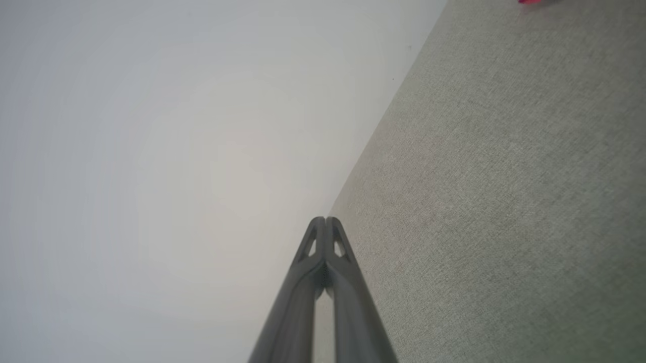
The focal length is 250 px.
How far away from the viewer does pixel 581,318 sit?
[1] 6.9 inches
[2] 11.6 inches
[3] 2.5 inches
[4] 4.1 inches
[4]
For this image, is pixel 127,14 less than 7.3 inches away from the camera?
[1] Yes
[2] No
[2]
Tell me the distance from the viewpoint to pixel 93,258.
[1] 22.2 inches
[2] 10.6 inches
[1]
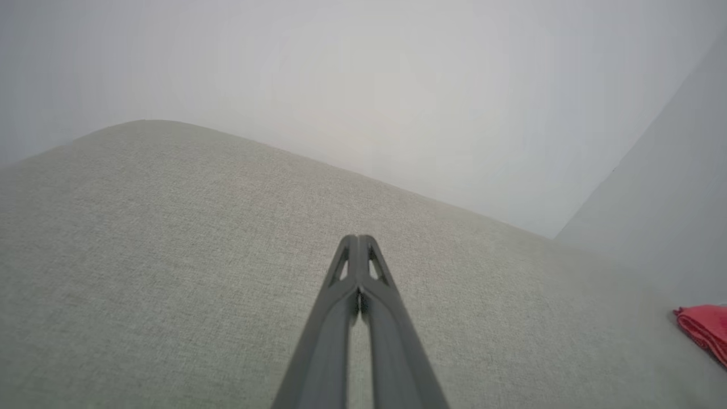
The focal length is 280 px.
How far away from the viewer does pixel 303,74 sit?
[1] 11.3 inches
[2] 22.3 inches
[2]
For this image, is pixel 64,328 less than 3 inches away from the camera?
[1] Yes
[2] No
[2]
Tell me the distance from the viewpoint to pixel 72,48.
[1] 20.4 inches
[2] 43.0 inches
[1]
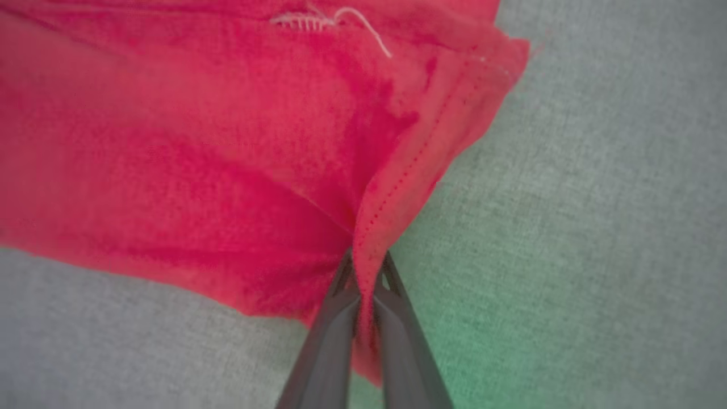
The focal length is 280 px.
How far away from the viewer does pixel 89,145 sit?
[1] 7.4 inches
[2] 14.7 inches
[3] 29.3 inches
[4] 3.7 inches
[4]
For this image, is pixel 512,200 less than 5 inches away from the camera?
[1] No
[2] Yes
[2]
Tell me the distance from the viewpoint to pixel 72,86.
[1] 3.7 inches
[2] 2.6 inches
[1]
